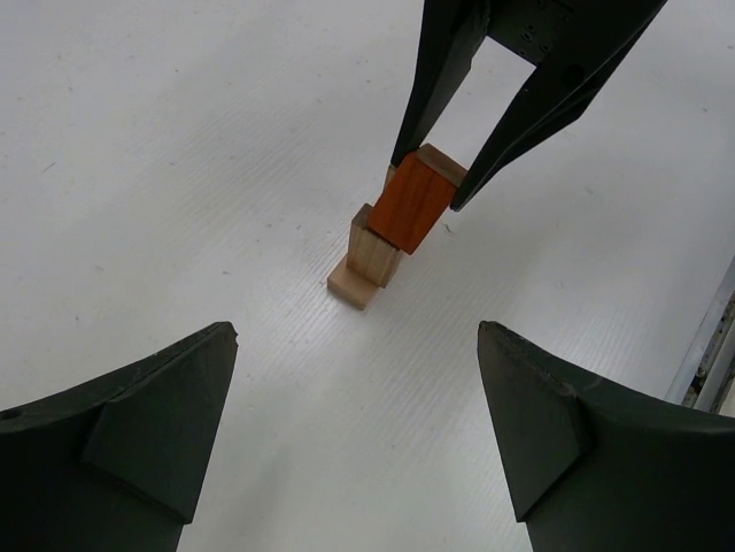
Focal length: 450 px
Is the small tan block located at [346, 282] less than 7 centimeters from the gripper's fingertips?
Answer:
no
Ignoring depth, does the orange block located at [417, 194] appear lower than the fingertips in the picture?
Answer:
no
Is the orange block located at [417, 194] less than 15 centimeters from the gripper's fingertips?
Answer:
yes
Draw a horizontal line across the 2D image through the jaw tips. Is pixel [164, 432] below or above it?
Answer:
below
